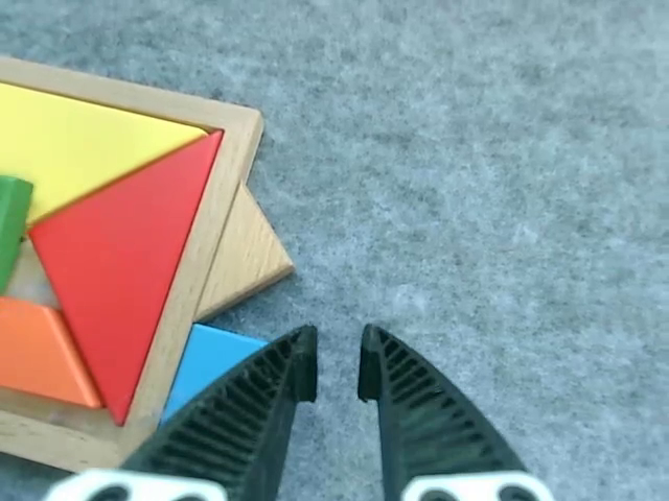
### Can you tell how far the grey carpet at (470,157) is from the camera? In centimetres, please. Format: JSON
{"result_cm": 16.3}

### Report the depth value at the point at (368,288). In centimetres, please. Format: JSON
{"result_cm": 15.1}

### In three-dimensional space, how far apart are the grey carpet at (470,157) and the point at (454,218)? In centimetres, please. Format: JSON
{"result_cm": 2.4}

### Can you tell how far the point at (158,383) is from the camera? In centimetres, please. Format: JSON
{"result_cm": 13.4}

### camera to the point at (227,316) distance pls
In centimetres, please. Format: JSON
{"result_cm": 14.8}

